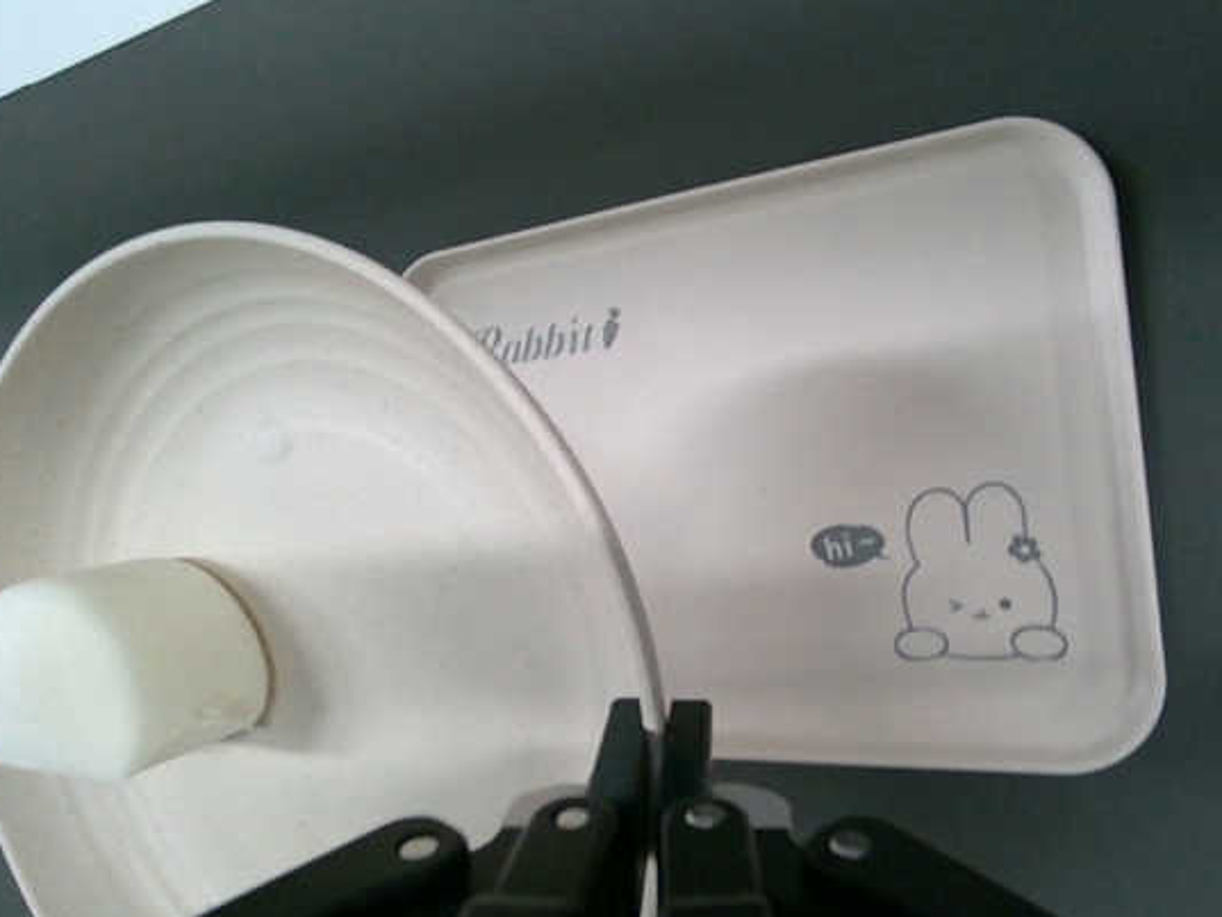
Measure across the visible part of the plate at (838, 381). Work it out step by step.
Actual size ≈ 22.3 cm
Edges: (748, 180), (886, 765)
Size in the image = sqrt((886 - 748)^2 + (765 - 180)^2) = 601 px
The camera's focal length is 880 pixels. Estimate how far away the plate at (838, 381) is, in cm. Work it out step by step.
Distance = focal length * actual size / size in the image = 880 * 22.3 / 601 = 32.7 cm
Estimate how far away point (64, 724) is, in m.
0.185
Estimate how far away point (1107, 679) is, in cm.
28.7
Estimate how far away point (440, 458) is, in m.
0.185
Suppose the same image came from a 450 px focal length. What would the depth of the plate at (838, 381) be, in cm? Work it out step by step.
Distance = focal length * actual size / size in the image = 450 * 22.3 / 601 = 16.7 cm
